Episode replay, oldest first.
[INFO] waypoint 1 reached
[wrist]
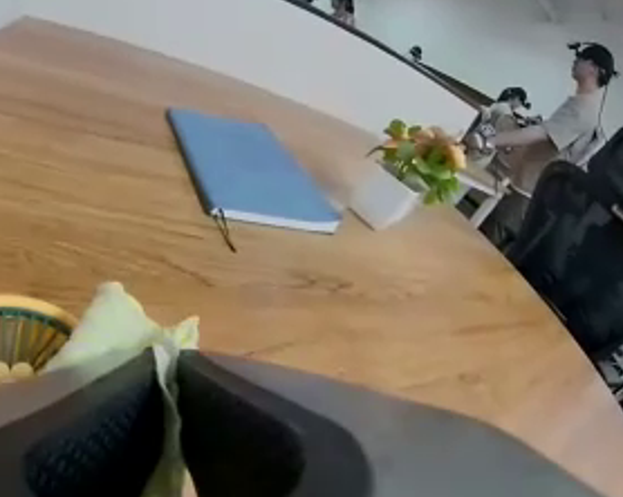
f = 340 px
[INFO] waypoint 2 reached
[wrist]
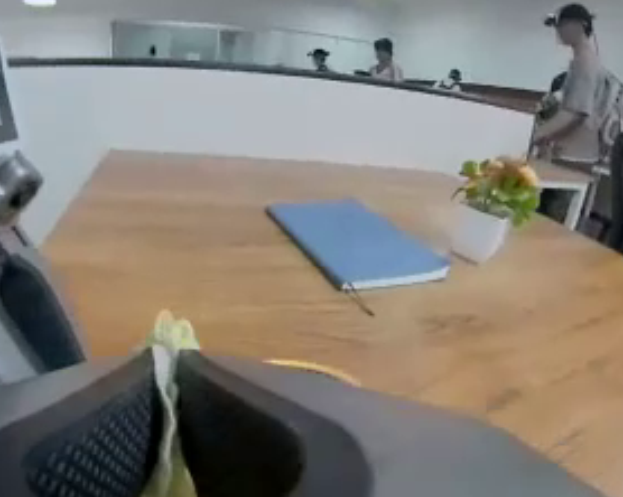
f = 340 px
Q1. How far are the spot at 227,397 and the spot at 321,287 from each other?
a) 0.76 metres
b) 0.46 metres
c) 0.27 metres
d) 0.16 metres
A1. c) 0.27 metres

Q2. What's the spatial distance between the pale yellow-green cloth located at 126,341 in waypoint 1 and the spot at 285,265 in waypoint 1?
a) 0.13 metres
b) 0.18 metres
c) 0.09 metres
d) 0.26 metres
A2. b) 0.18 metres

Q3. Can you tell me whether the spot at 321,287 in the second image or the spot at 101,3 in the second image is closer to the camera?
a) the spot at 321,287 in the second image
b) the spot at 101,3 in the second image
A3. a) the spot at 321,287 in the second image

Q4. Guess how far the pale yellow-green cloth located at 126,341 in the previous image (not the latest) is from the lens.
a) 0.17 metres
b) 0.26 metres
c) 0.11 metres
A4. c) 0.11 metres

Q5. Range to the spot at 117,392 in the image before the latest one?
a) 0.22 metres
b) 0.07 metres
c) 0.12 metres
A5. b) 0.07 metres

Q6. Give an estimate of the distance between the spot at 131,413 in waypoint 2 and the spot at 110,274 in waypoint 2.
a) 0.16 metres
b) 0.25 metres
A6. b) 0.25 metres

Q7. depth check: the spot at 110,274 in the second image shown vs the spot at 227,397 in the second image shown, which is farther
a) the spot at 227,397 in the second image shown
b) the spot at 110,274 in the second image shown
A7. b) the spot at 110,274 in the second image shown

